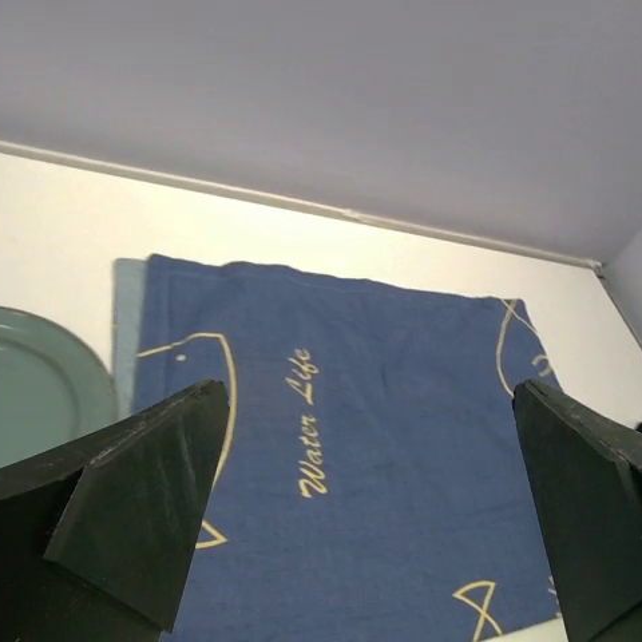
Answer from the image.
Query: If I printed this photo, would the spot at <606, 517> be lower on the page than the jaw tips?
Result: Yes.
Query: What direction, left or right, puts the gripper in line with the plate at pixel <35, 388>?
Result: Left, I think.
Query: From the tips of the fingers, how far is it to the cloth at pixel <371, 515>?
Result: The cloth at pixel <371, 515> is 36.9 centimetres away.
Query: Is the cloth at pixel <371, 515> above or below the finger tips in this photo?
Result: The cloth at pixel <371, 515> appears below the finger tips in the photo.
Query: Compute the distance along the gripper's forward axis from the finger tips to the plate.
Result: It's 15.1 centimetres.
